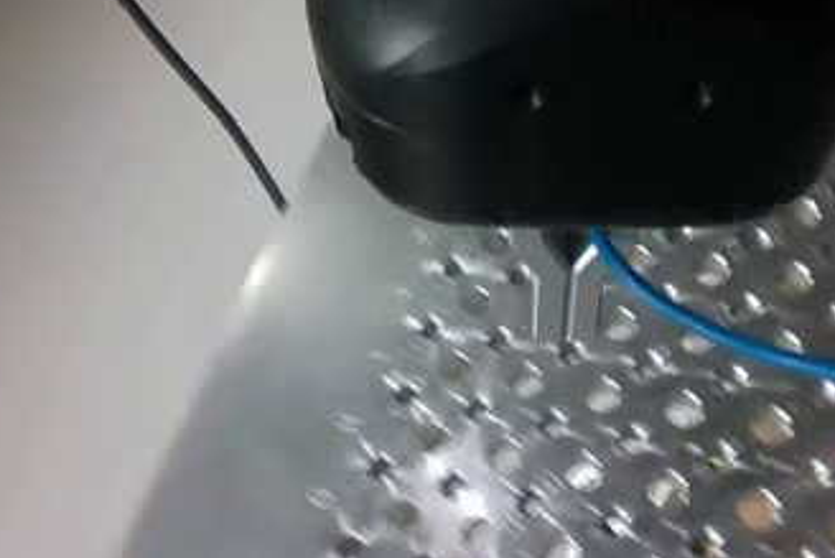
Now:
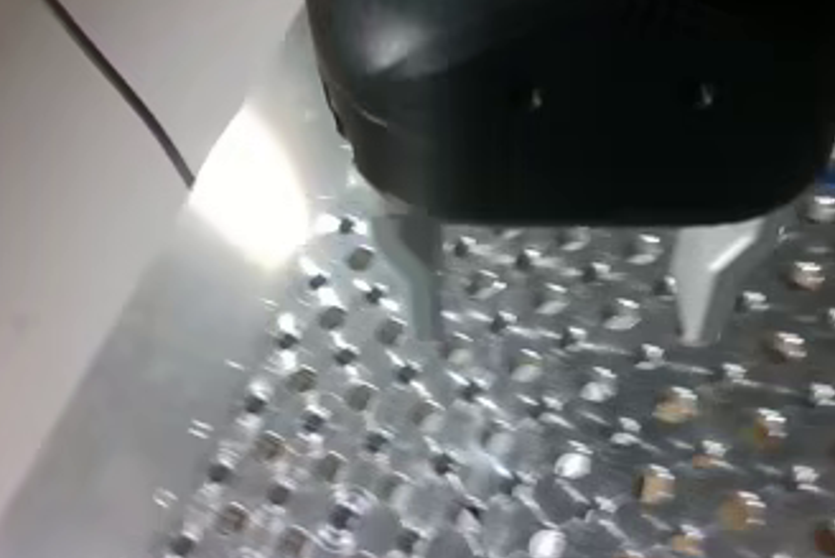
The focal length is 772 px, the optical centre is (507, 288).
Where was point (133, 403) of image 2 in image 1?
[265, 402]
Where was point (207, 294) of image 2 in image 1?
[330, 285]
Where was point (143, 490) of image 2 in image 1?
[293, 491]
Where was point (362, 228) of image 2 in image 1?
hidden
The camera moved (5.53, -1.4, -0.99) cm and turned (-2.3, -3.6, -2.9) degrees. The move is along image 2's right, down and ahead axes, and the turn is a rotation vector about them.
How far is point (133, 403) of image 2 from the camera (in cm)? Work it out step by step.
In image 1: (265, 402)
Lens distortion: small
Corrected for the turn = (265, 402) rotated by (2.3, 3.6, 2.9) degrees = (314, 358)
Shift in x = 314 - 133 = 181 px
Pixels from centre = 314 - 507 = -193 px
Depth = (focal length · move right - pixels from centre · move ahead) / shift = (772 · 5.53 - (-193) · (-0.99)) / 181 = (4269.16 - 191.07) / 181 = 4078.09 / 181 = 22.5 cm
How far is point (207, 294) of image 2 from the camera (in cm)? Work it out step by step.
In image 1: (330, 285)
Lens distortion: small
Corrected for the turn = (330, 285) rotated by (2.3, 3.6, 2.9) degrees = (381, 247)
Shift in x = 381 - 207 = 174 px
Pixels from centre = 381 - 507 = -126 px
Depth = (focal length · move right - pixels from centre · move ahead) / shift = (772 · 5.53 - (-126) · (-0.99)) / 174 = (4269.16 - 124.74) / 174 = 4144.42 / 174 = 23.8 cm
